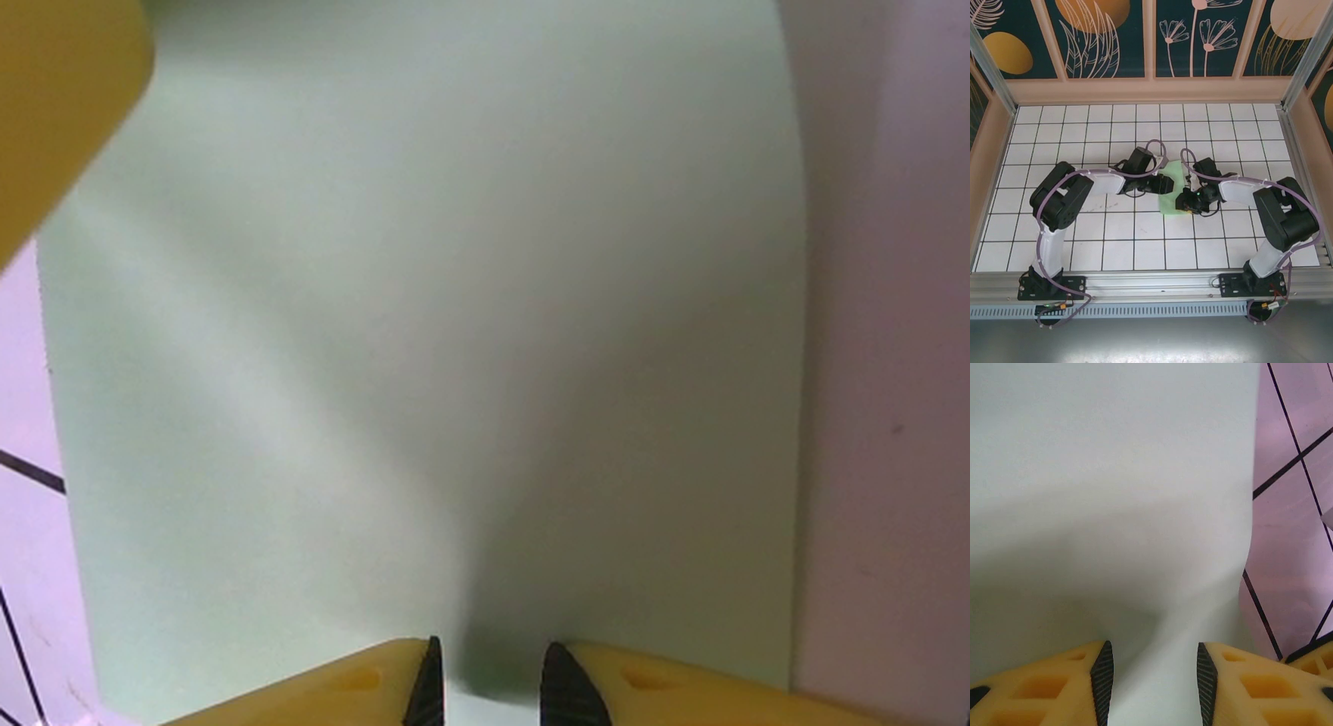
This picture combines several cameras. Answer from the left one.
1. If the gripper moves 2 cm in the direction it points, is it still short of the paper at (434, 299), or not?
No.
